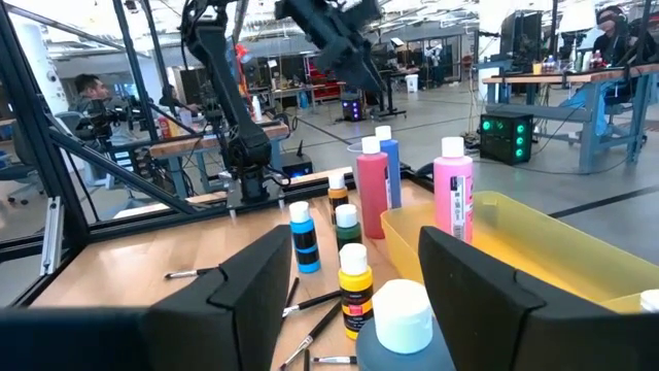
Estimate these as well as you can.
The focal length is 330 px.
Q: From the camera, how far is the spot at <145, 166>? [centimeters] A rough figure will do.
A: 195 cm
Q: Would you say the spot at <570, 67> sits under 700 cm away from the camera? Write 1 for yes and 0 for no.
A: 1
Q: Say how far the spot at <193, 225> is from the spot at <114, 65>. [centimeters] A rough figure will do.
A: 495 cm
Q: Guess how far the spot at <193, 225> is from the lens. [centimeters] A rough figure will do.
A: 70 cm
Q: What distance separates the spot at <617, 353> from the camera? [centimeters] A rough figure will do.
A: 4 cm
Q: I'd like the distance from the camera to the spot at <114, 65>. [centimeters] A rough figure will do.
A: 454 cm
